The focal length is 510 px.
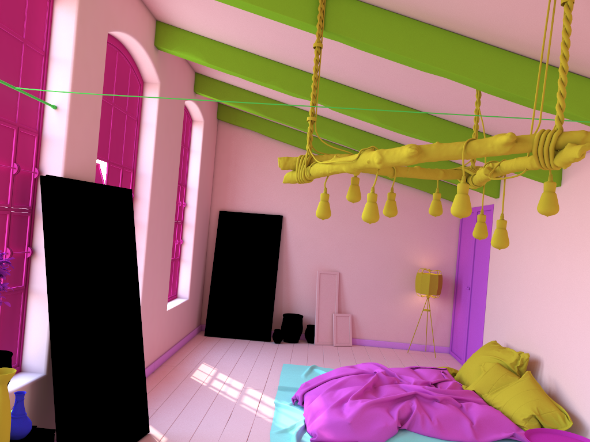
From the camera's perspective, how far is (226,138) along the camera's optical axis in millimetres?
9288

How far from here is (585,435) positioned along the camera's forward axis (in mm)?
4558

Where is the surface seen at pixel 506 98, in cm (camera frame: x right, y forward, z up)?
(148, 359, 90)

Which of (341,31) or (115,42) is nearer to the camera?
(341,31)

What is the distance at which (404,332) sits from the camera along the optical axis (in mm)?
9119

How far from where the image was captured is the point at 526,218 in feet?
20.5

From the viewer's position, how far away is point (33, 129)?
12.5 feet

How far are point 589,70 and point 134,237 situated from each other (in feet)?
12.6

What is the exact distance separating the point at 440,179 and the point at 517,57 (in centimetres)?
95

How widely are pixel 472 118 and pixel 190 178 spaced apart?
4.69 meters

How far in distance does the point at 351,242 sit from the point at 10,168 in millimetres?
6409

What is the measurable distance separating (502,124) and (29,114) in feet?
13.6

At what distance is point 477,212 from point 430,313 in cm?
189

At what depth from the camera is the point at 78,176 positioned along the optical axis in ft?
13.5

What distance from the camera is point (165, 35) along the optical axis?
5605 mm

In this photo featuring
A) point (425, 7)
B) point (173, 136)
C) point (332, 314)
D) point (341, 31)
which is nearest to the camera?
point (425, 7)

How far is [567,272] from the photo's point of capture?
5135mm

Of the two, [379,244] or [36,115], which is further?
[379,244]

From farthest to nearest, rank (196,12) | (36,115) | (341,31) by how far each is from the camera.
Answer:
(196,12)
(36,115)
(341,31)

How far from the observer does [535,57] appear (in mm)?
3443

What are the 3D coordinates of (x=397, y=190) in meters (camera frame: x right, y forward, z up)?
(1.83, 9.15, 0.66)

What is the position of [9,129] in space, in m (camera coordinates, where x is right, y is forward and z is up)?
(-1.96, 3.51, 0.67)

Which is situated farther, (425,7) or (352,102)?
(352,102)
